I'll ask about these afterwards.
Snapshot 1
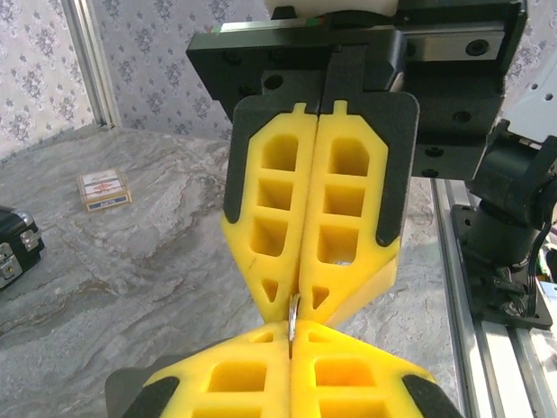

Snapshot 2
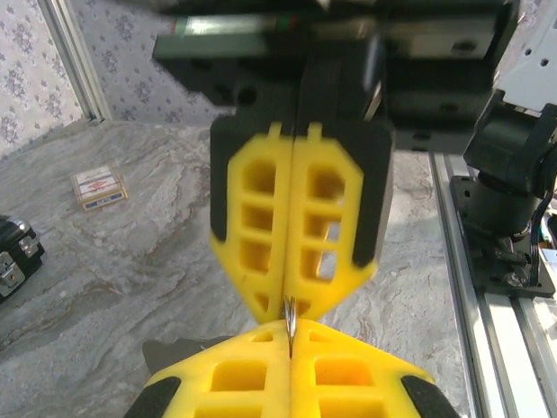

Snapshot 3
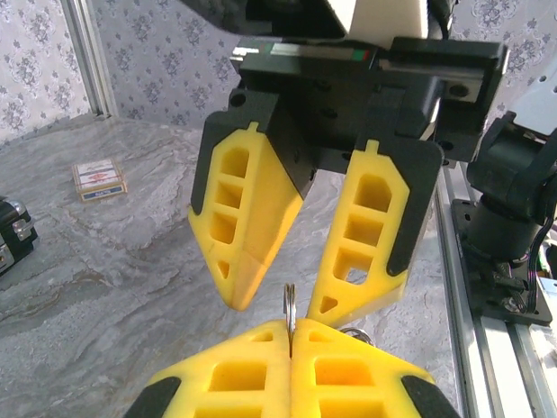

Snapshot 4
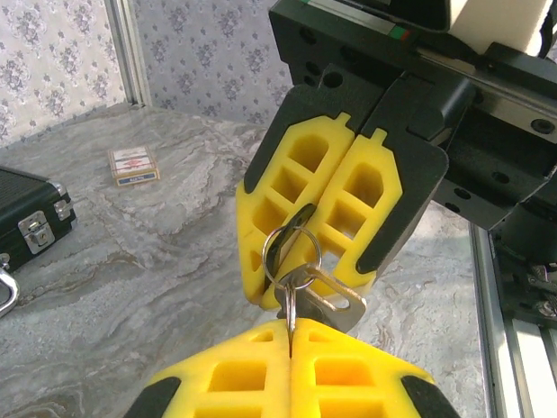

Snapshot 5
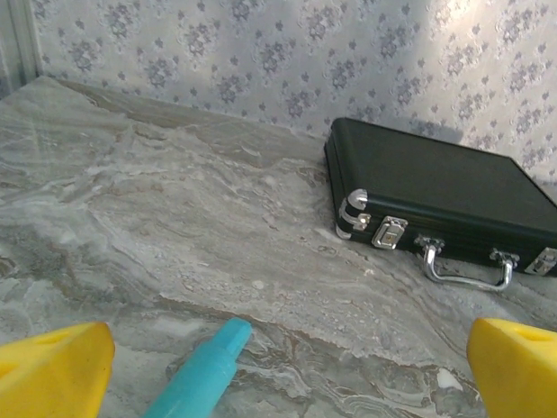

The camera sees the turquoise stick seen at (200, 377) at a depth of 22 centimetres.
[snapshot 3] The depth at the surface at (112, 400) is 26 centimetres.
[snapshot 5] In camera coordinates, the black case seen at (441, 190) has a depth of 41 centimetres.
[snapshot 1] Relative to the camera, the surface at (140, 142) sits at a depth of 68 centimetres.
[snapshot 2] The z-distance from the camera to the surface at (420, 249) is 39 centimetres.
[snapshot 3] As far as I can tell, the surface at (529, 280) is 35 centimetres from the camera.
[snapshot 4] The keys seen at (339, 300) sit 10 centimetres from the camera.
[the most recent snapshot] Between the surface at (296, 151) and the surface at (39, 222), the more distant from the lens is the surface at (296, 151).
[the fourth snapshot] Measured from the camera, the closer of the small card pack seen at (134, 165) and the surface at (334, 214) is the surface at (334, 214).
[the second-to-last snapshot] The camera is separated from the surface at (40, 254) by 38 centimetres.
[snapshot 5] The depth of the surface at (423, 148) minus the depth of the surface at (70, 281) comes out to 20 centimetres.
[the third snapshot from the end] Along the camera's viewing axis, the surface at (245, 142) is 12 centimetres out.
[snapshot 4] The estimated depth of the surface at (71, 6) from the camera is 66 centimetres.
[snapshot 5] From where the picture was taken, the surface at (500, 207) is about 41 centimetres away.
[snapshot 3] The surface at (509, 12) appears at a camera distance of 52 centimetres.
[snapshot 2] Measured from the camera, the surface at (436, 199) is 46 centimetres away.
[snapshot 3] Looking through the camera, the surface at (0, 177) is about 52 centimetres away.
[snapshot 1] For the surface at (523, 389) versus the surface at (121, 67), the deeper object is the surface at (121, 67).
